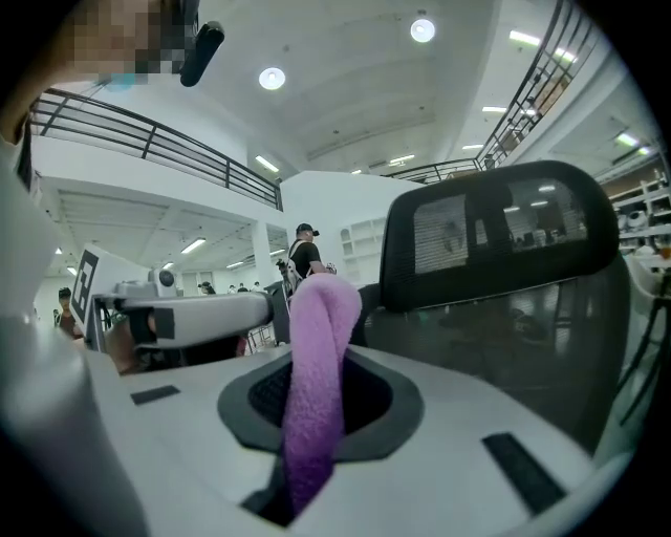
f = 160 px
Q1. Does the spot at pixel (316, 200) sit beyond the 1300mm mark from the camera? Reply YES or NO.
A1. YES.

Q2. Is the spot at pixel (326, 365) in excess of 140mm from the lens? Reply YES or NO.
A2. NO.

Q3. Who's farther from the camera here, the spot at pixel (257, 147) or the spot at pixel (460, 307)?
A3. The spot at pixel (257, 147).

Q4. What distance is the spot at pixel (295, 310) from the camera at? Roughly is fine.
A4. 91mm.

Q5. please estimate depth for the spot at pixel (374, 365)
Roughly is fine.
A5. 72mm.

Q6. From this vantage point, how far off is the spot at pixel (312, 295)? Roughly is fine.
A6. 92mm.

